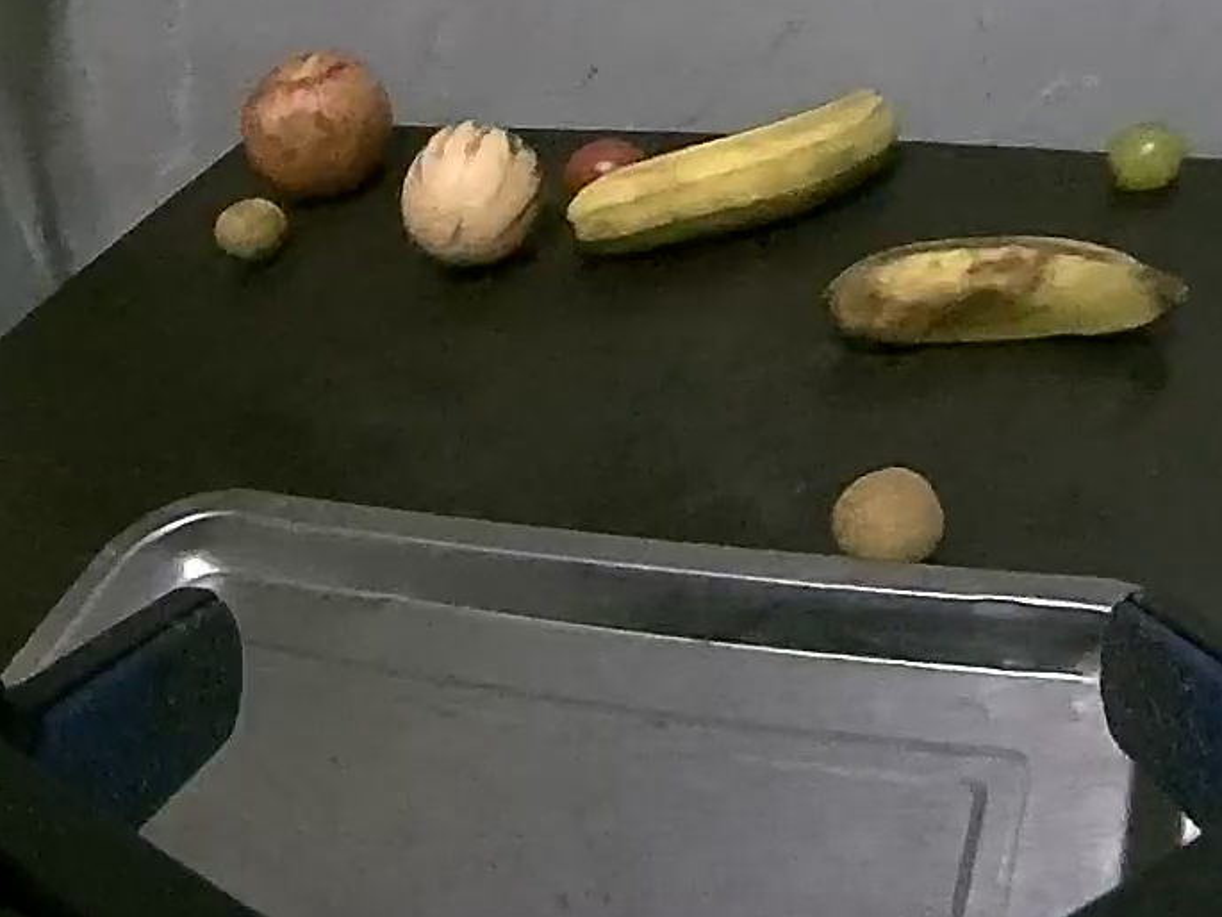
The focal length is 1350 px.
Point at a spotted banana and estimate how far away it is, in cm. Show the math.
Position in the image: (1001, 289)
Edges: (824, 297), (1179, 283)
Span in the image = √((1179 - 824)² + (297 - 283)²) = 355 px
Physical span ≈ 10.7 cm
Distance from the camera = focal length × physical span / span in the image = 1350 × 10.7 / 355 = 40.7 cm
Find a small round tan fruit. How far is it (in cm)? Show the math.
Position in the image: (889, 516)
Edges: (830, 515), (944, 515)
Span in the image = 944 - 830 = 114 px
Physical span ≈ 2.8 cm
Distance from the camera = focal length × physical span / span in the image = 1350 × 2.8 / 114 = 33.2 cm
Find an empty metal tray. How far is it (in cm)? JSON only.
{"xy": [657, 594], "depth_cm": 32.8}
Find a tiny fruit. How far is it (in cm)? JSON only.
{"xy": [254, 225], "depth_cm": 53.2}
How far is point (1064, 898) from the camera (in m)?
0.243
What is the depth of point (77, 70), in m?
0.708
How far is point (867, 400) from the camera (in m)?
0.397
